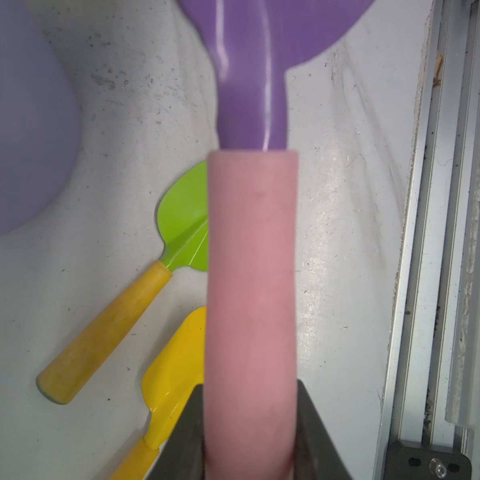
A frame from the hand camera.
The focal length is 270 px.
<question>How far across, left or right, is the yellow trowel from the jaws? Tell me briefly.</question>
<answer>1.7 in to the left, approximately.</answer>
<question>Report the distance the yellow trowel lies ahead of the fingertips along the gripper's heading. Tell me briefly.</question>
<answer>Still 2.9 in.</answer>
